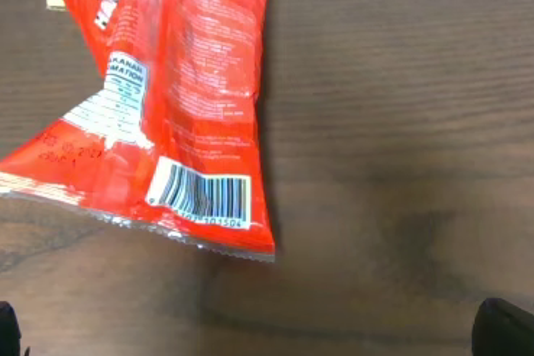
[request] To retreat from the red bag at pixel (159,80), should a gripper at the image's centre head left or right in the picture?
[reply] right
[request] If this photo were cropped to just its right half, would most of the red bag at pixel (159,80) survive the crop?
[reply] no
